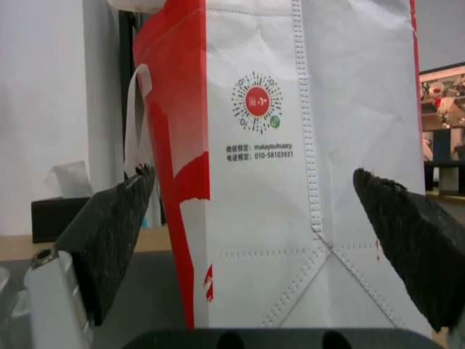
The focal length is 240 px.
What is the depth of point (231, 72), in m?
0.21
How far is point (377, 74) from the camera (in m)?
0.21
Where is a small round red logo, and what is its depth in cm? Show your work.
Position in the image: (257, 100)
Opposite edges: (245, 102), (269, 102)
Apparent size = 269 - 245 = 24 px
Real size ≈ 2.1 cm
Distance from the camera = focal length × real size / apparent size = 240 × 2.1 / 24 = 21.0 cm
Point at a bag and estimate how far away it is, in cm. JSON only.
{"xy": [275, 97], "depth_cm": 21.2}
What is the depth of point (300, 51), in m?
0.22
